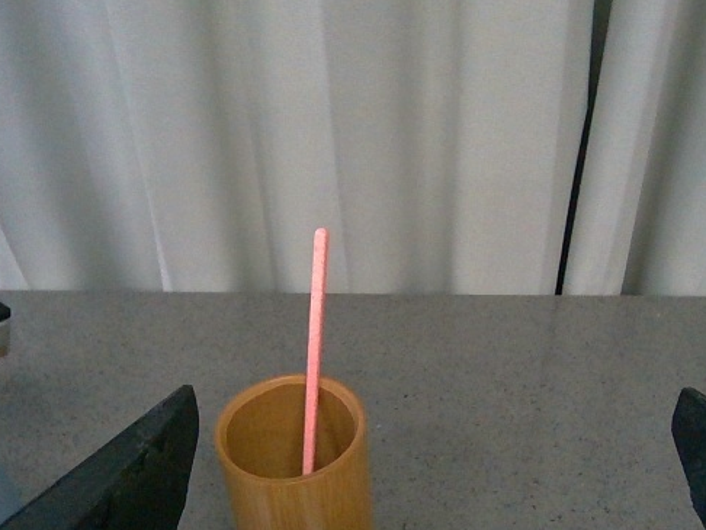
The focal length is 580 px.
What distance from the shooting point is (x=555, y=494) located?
409 mm

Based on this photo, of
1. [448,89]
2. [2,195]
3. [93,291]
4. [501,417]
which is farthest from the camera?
[93,291]

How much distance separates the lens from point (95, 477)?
0.249 ft

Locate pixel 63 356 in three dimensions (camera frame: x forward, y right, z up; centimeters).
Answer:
(58.0, -28.6, -9.1)

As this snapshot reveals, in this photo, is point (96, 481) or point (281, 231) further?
point (281, 231)

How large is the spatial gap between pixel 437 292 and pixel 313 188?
199 mm

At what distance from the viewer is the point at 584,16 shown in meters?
0.508

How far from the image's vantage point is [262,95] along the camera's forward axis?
22.71 inches

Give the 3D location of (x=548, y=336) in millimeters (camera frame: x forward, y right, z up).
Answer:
(576, 198, -72)

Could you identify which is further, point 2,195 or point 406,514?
point 2,195

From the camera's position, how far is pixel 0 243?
0.664 meters

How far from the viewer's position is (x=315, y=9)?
50.4cm

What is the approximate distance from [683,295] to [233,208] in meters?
0.519

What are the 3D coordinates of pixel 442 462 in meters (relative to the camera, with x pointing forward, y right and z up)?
(0.439, 0.069, -0.152)

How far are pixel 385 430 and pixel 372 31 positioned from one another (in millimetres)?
353

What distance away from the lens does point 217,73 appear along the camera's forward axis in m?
0.578

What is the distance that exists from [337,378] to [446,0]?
1.184 feet

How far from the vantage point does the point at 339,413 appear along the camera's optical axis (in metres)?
0.331

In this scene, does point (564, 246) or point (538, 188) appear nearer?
point (538, 188)

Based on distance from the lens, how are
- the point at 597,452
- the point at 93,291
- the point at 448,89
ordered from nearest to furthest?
the point at 597,452
the point at 448,89
the point at 93,291

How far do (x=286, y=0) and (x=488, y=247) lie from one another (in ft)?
1.042

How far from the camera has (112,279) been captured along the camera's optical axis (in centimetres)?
73.1

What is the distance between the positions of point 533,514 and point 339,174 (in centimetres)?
35.6
